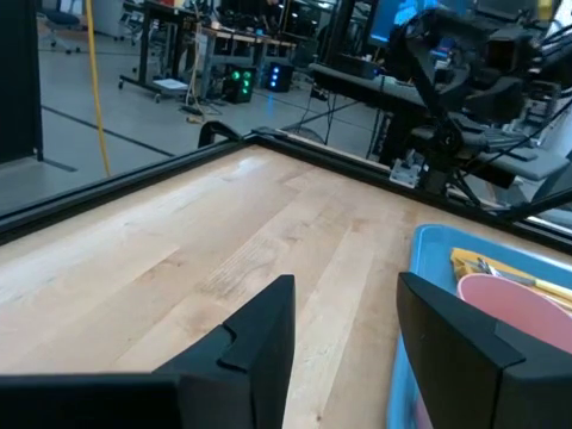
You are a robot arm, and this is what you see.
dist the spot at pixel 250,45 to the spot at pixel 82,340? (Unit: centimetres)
430.0 centimetres
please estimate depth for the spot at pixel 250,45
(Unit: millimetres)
4137 millimetres
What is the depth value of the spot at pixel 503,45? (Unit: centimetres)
51.5 centimetres
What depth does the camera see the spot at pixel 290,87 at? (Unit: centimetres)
462.5 centimetres
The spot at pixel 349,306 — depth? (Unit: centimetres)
38.1 centimetres
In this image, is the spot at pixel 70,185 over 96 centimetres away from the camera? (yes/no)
yes
